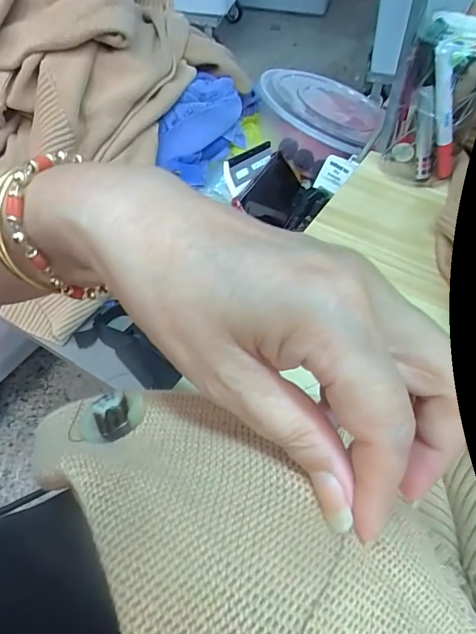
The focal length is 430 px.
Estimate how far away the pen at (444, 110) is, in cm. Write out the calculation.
Edges: (443, 41), (444, 179)
Actual size parallel to the image plane ~ 14.3 cm
Size in the image = sqrt((444 - 443)**2 + (179 - 41)**2) = 138 px
Distance from the camera = focal length * actual size / size in the image = 430 * 14.3 / 138 = 44.6 cm
